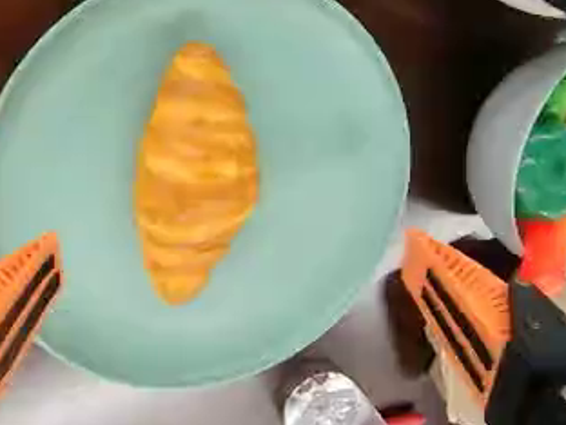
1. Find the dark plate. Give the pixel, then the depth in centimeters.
can't see any dark plate
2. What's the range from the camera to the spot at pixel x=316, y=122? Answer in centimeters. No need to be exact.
28
